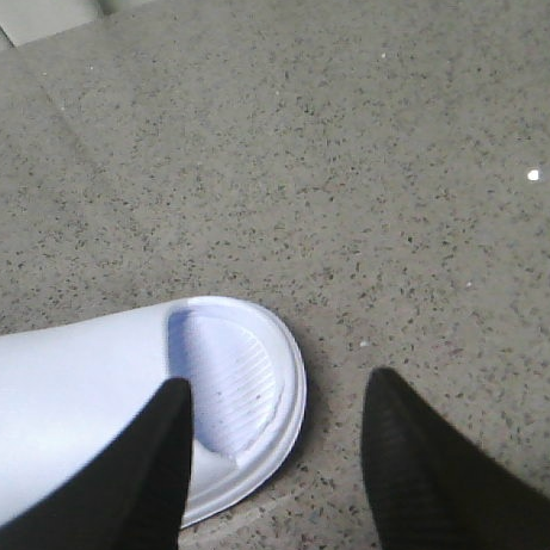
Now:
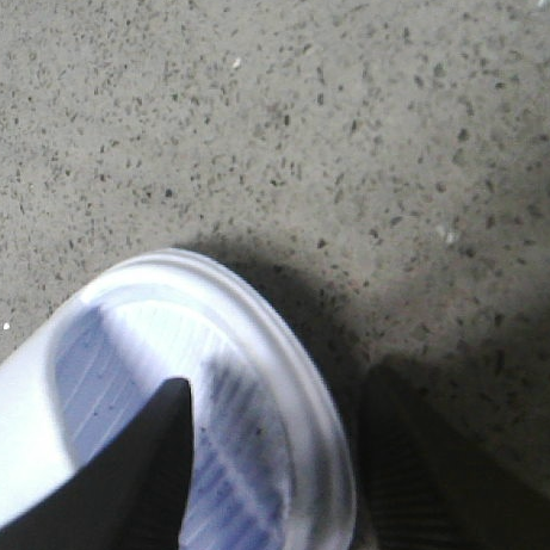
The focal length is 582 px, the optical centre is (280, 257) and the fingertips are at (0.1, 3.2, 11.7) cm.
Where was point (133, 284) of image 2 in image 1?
[220, 306]
